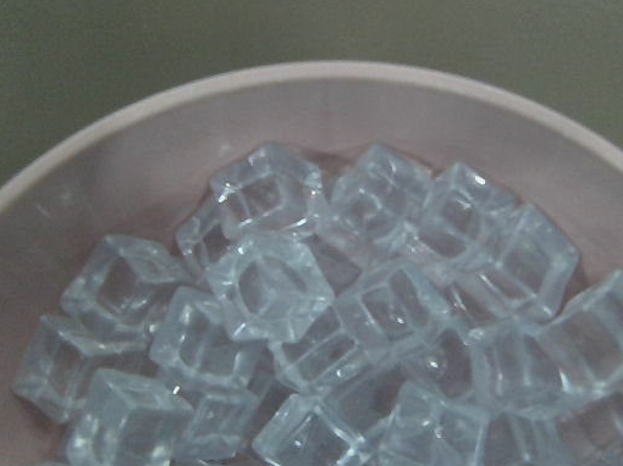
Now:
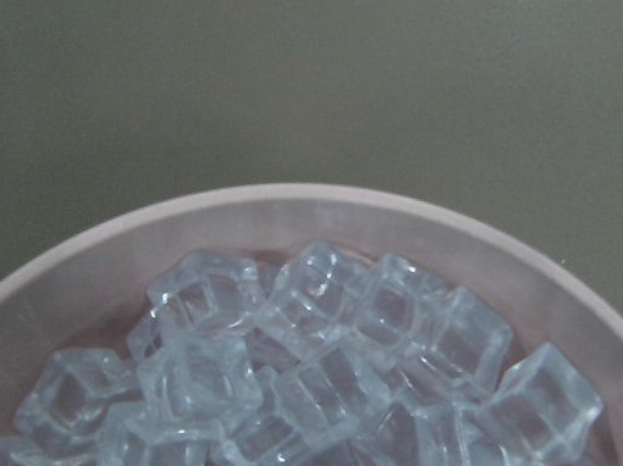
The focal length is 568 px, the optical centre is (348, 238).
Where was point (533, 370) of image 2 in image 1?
[600, 295]
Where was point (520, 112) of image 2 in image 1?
[596, 42]
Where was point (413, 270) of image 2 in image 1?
[482, 182]
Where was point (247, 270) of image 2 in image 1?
[307, 170]
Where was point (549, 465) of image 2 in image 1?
[608, 393]
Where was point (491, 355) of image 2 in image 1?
[555, 278]
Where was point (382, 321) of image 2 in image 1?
[445, 234]
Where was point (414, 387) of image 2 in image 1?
[468, 308]
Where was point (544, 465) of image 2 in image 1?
[604, 393]
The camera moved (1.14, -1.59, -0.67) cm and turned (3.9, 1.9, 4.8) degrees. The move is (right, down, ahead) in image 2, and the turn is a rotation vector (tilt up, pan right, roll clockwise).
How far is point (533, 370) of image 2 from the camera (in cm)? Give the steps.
Match in image 1: (600, 295)
Lens distortion: small
Corrected for the turn = (600, 295) rotated by (-3.9, -1.9, -4.8) degrees = (585, 313)
Parallax in y = 313 − 370 = -57 px
Pixels from centre = 313 − 238 = 75 px
Depth = (focal length × move down − pixels from centre × move ahead) / parallax = (568 × (-1.59) − 75 × (-0.67)) / (-57) = (-903.12 − (-50.25)) / (-57) = -852.87 / (-57) = 15.0 cm
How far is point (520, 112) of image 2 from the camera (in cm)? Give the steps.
Match in image 1: (596, 42)
Lens distortion: small
Corrected for the turn = (596, 42) rotated by (-3.9, -1.9, -4.8) degrees = (554, 68)
Parallax in y = 68 − 112 = -44 px
Pixels from centre = 68 − 238 = -170 px
Depth = (focal length × move down − pixels from centre × move ahead) / parallax = (568 × (-1.59) − (-170) × (-0.67)) / (-44) = (-903.12 − 113.9) / (-44) = -1017.02 / (-44) = 23.1 cm
